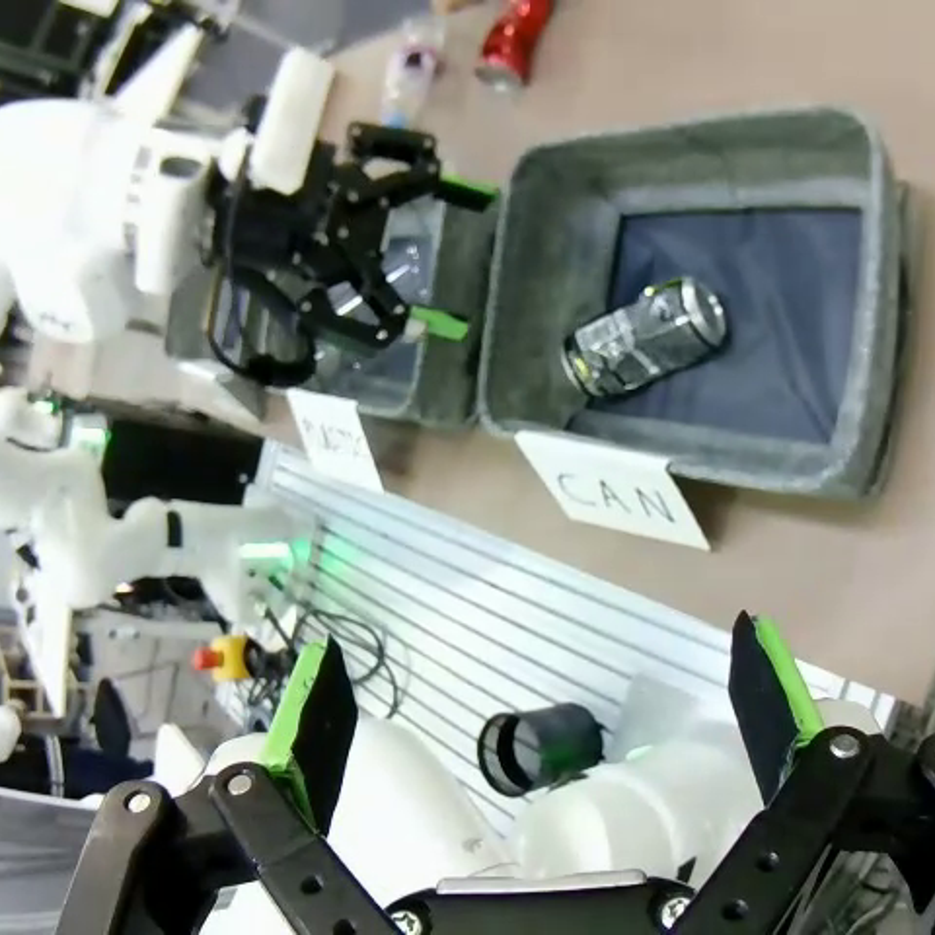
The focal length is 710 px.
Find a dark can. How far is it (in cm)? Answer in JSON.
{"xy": [673, 326], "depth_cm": 47.0}
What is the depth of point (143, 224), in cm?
32.7
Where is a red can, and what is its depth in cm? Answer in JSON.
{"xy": [503, 69], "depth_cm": 64.8}
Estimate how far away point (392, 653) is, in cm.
90.3
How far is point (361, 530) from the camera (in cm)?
97.2
